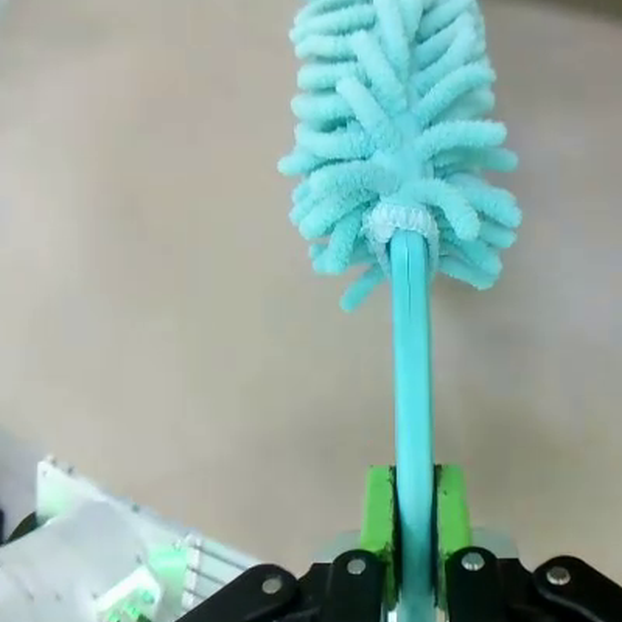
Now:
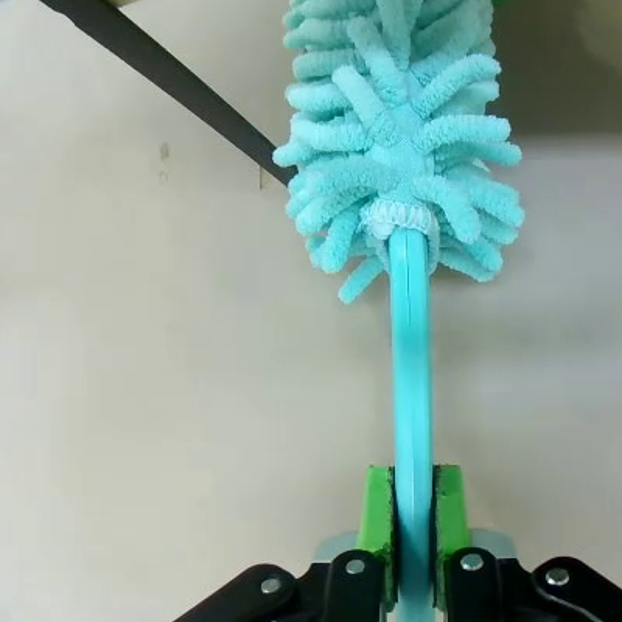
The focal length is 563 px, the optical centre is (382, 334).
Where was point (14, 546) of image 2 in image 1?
[50, 207]
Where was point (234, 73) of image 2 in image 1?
out of view
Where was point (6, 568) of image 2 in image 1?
[37, 225]
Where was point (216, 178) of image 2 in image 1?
out of view
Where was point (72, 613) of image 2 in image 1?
[74, 256]
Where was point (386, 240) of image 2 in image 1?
moved
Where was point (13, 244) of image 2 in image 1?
[119, 7]
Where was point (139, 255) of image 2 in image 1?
[203, 20]
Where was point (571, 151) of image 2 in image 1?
[483, 1]
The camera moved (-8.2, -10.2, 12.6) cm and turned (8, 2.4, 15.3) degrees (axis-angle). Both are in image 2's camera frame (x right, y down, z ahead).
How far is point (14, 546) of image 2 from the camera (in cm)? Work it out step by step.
Match in image 1: (50, 207)
Lens distortion: too large to triangulate
Depth ≈ 27.7 cm
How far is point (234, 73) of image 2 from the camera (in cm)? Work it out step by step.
Match in image 1: out of view, so can't triangulate
Depth ≈ 25.7 cm
